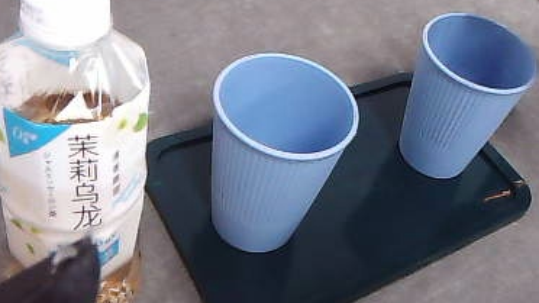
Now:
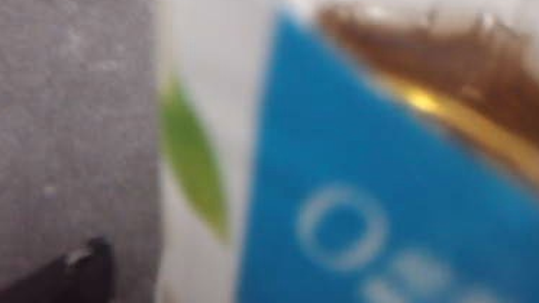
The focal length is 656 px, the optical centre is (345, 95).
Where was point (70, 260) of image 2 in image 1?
on the gripper
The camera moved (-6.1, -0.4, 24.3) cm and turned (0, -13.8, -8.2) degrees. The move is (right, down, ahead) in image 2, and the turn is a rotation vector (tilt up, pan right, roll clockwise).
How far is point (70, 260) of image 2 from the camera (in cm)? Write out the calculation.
In image 1: it moves with the camera, so can't triangulate
Estimated depth ≈ 11.1 cm
